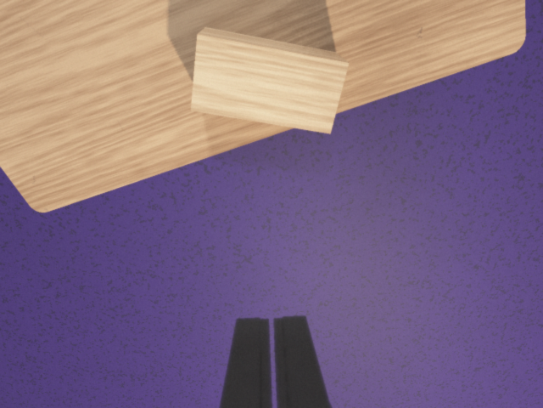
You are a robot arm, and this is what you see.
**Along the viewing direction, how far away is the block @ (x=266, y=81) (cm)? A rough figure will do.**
Around 19 centimeters.

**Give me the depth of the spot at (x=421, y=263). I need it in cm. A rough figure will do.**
Around 29 centimeters.

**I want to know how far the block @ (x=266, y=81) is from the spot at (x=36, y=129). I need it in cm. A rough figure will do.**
Around 14 centimeters.

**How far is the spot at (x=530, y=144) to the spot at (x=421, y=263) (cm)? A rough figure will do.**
Around 11 centimeters.

